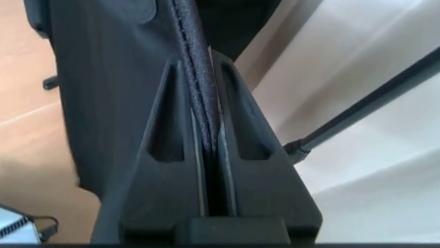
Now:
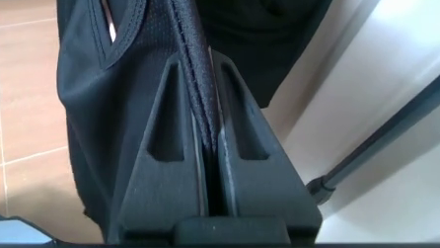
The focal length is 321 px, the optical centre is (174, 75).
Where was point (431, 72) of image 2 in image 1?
[391, 32]
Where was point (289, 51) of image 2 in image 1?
[258, 14]
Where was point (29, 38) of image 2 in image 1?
out of view
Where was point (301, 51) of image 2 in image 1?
[270, 14]
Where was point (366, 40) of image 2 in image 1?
[333, 1]
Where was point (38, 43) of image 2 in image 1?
out of view
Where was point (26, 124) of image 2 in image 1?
out of view
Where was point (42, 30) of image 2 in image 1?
out of view
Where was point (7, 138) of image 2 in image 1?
out of view
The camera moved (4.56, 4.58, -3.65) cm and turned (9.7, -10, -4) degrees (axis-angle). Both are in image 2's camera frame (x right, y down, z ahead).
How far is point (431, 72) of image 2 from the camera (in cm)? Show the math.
In image 1: (391, 32)
Lens distortion: too large to triangulate
Estimated depth: about 49.8 cm
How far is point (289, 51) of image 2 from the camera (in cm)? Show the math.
In image 1: (258, 14)
Lens distortion: small
Corrected for the turn = (258, 14) rotated by (-9.7, 10, 4) degrees = (322, 75)
Shift in x = 322 - 289 = 33 px
Pixels from centre = 322 - 174 = 148 px
Depth = (focal length * move right - pixels from centre * move ahead) / shift = (321 * 4.56 - 148 * (-3.65)) / 33 = (1463.76 - (-540.2)) / 33 = 2003.96 / 33 = 60.7 cm
